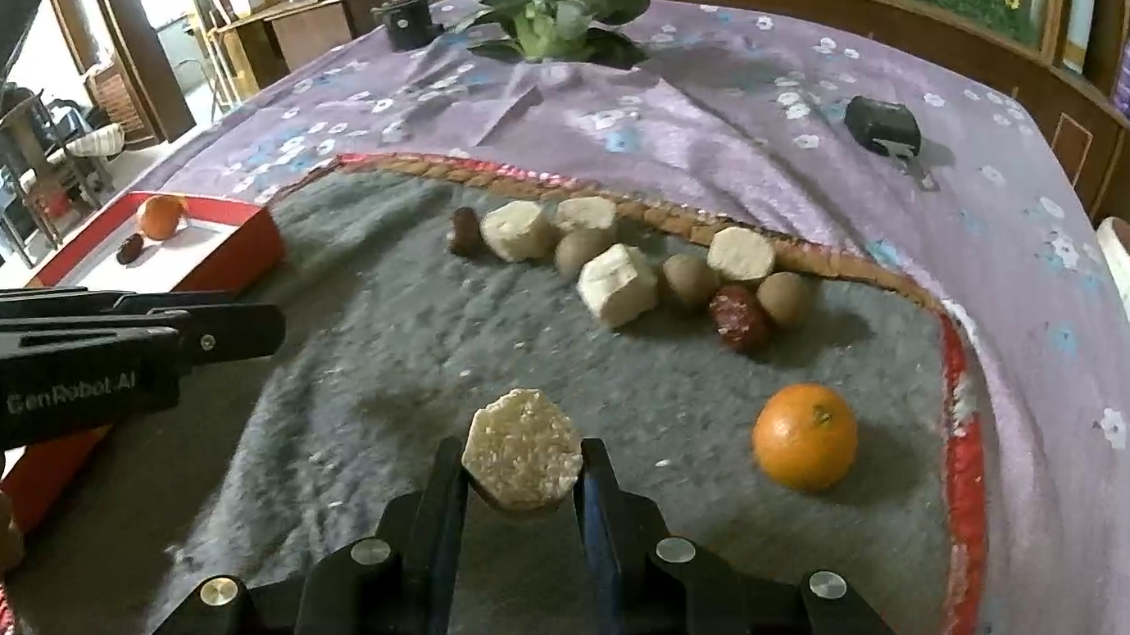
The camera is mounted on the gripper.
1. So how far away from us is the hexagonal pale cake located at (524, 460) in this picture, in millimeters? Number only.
106
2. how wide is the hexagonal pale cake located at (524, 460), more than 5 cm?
no
